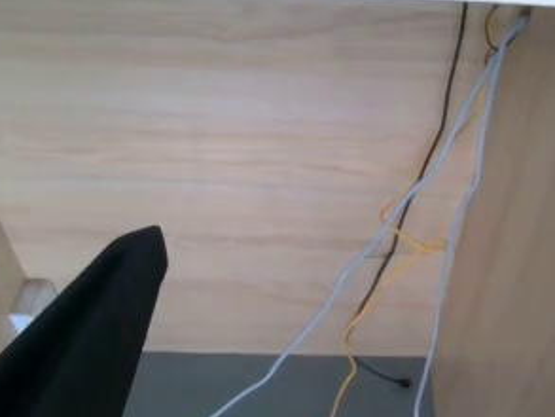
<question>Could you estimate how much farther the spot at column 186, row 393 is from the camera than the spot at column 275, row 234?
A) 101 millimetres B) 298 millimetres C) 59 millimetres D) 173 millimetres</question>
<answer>D</answer>
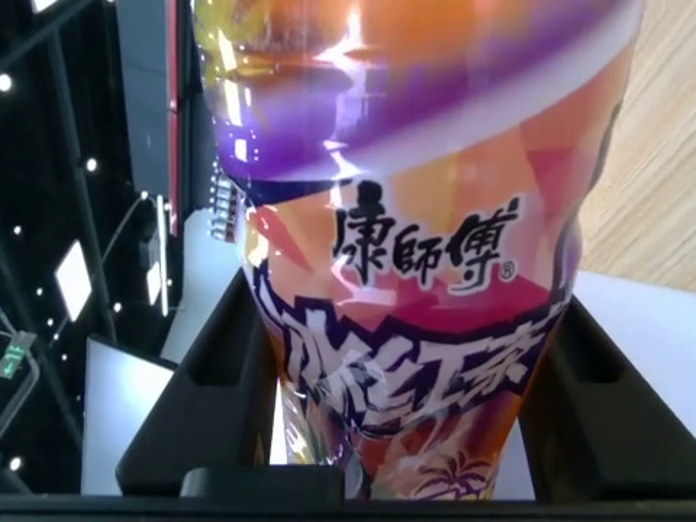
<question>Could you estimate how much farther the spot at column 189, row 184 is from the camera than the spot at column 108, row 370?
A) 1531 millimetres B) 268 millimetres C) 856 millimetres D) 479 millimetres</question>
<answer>A</answer>
